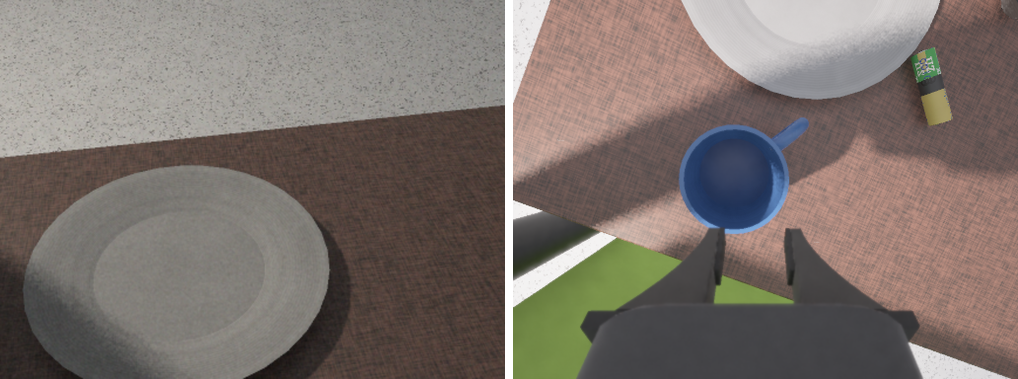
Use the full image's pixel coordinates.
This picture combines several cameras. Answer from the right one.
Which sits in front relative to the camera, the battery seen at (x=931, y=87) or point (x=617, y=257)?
battery seen at (x=931, y=87)
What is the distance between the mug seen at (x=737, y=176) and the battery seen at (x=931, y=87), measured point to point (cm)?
20
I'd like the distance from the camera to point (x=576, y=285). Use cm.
49
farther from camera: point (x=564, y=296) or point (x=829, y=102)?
point (x=564, y=296)
